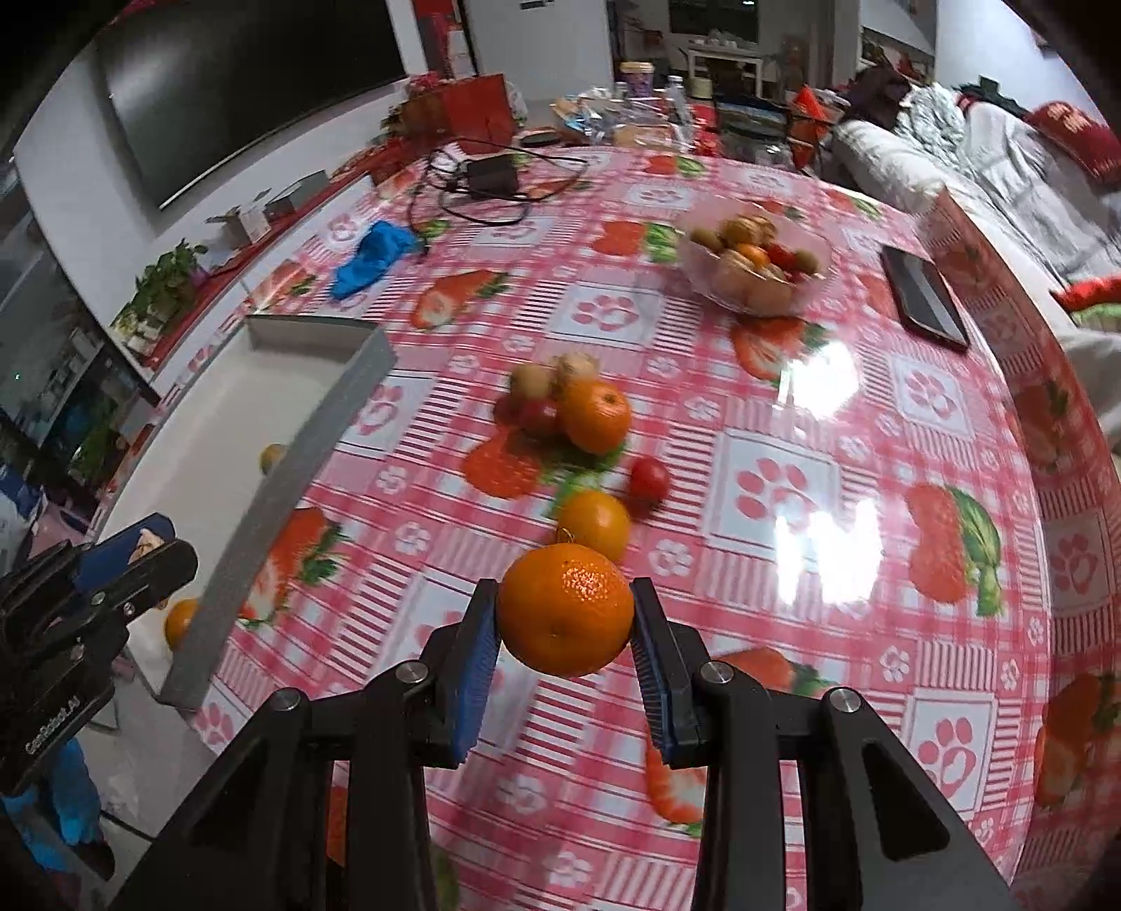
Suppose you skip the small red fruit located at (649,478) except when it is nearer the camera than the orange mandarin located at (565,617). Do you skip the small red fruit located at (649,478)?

Yes.

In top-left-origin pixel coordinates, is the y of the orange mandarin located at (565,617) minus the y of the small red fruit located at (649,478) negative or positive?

Positive.

